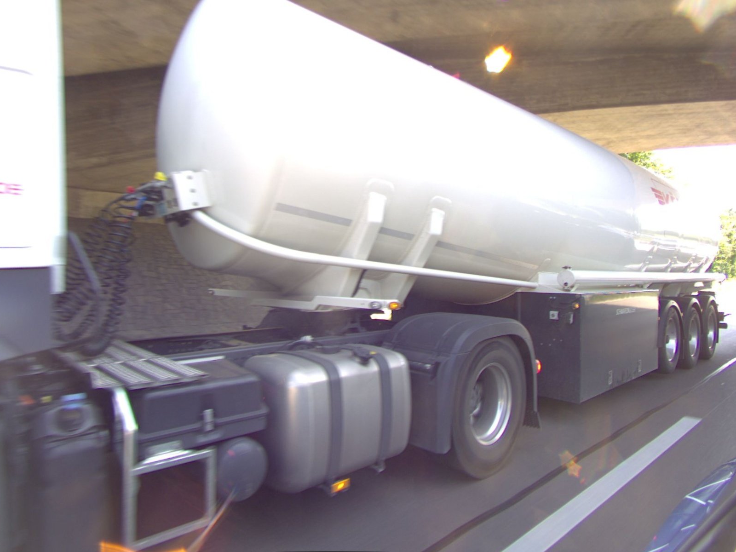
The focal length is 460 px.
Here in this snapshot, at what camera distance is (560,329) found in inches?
194

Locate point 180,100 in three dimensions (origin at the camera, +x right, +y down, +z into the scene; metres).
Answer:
(-0.80, -0.72, 1.89)

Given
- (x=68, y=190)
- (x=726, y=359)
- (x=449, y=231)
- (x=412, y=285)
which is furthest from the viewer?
(x=726, y=359)

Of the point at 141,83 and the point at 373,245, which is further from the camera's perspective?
the point at 373,245

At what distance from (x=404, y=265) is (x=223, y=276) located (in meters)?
1.70

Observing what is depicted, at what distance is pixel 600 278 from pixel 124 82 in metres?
4.78

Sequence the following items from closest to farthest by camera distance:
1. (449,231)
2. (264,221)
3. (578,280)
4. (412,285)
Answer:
(264,221) → (449,231) → (412,285) → (578,280)

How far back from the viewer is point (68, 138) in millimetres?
1610

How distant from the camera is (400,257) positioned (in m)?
3.55

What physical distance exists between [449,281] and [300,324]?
1.66 meters

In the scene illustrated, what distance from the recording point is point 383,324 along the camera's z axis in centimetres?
508

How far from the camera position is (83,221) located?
1660 millimetres

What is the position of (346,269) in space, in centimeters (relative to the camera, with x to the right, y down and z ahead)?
(-15, -4, 310)

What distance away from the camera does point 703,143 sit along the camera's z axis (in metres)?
17.9

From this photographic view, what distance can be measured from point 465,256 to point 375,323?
130 centimetres

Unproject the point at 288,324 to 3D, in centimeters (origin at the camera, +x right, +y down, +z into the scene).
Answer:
(-89, 53, 508)

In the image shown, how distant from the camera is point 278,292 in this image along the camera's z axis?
434 cm

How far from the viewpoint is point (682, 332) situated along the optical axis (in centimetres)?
730

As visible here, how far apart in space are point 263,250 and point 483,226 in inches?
73.8

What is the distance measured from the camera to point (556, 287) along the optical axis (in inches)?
197

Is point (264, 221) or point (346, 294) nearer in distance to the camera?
point (264, 221)

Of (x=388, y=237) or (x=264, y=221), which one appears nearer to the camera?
(x=264, y=221)

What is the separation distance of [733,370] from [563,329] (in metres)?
4.56
